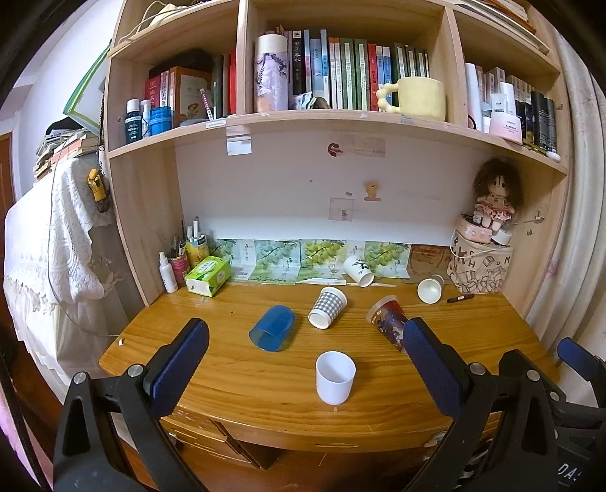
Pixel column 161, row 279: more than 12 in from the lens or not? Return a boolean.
True
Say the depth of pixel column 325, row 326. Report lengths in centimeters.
50.1 cm.
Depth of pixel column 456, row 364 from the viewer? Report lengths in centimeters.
6.7 cm.
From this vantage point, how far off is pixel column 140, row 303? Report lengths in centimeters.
58.3 cm.
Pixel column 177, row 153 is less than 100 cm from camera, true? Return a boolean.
True
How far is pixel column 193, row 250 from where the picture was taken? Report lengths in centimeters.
69.0 cm.
